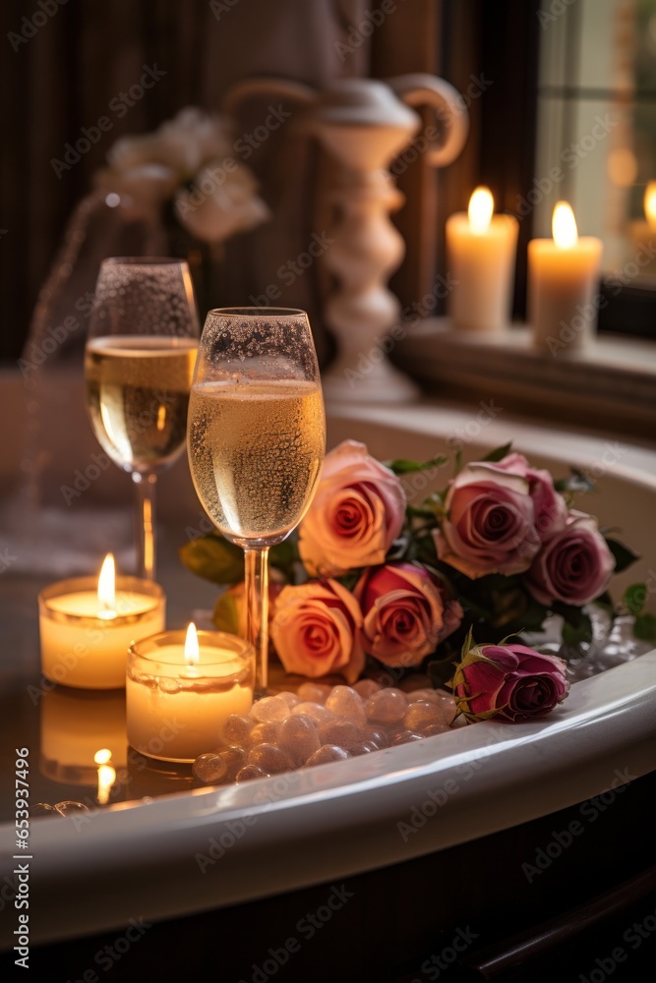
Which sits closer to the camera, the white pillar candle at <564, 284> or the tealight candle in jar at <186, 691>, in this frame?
The tealight candle in jar

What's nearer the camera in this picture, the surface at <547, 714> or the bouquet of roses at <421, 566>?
The surface at <547, 714>

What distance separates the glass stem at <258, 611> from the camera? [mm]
Approximately 994 mm

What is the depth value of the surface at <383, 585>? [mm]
Approximately 1017 mm

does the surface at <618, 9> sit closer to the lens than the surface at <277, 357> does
No

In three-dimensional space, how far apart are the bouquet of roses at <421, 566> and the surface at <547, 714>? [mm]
Approximately 177 mm

